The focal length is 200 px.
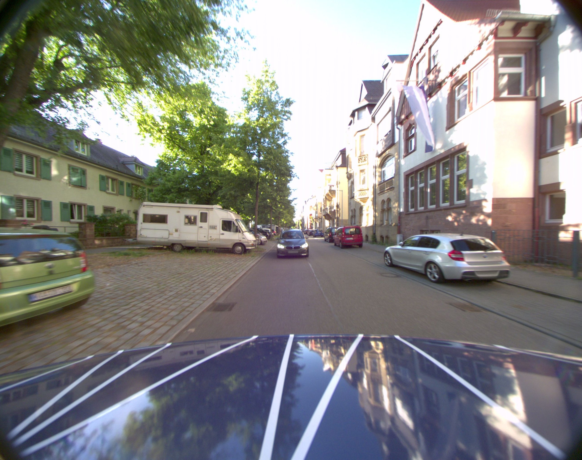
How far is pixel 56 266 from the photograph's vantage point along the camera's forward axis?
3.26 m

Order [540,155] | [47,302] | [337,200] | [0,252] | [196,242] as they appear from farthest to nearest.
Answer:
[337,200] > [196,242] > [540,155] > [47,302] > [0,252]

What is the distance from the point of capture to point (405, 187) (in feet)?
45.5

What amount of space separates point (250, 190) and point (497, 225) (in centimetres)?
1352

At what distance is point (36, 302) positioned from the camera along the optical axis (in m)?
2.85

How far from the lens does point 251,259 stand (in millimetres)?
11183

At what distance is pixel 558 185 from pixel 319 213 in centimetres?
4333

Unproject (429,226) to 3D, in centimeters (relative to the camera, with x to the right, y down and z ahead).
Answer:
(769, -35, 1145)

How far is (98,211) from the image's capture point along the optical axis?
17207 mm

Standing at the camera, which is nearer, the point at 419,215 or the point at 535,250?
the point at 535,250

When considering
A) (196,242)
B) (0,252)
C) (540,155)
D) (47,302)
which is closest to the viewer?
(0,252)

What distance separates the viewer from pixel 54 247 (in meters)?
3.31

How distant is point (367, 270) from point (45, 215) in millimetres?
20185

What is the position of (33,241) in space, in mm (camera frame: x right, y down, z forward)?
(-4090, 147, 3232)

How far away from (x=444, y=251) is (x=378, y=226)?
42.8 ft

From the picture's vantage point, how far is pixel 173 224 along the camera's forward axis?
11.9 metres

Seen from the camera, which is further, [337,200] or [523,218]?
[337,200]

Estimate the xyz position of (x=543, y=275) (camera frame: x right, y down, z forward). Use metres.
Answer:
(7.74, 1.32, 6.30)

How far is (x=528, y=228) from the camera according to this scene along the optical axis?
7942mm

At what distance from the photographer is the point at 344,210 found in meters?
33.9

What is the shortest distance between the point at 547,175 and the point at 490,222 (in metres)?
2.41

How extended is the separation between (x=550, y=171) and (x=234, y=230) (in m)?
14.0

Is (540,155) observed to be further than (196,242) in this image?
No
